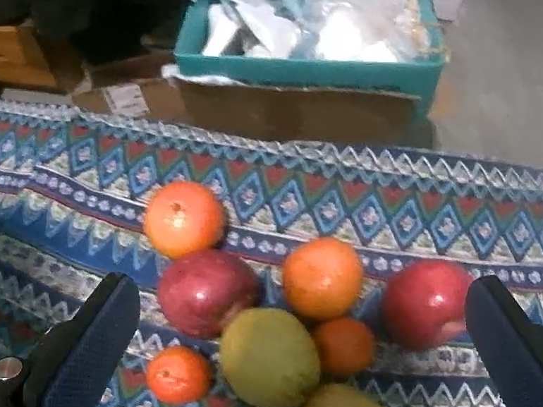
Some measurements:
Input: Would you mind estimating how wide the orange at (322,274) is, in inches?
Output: around 2.3 inches
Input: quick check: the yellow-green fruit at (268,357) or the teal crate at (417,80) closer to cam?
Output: the yellow-green fruit
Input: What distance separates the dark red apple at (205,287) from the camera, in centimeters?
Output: around 28.7 centimeters
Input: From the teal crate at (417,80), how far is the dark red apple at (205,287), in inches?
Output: around 15.0 inches
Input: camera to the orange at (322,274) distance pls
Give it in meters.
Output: around 0.306 meters
